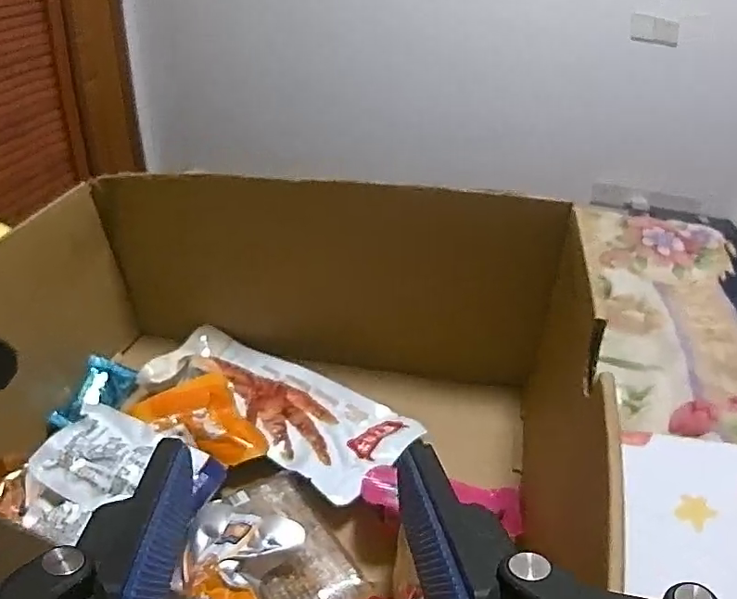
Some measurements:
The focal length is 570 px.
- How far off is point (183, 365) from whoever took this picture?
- 33.9 cm
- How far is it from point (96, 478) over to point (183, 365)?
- 11.2 cm
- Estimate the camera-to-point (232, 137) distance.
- 214.6 cm
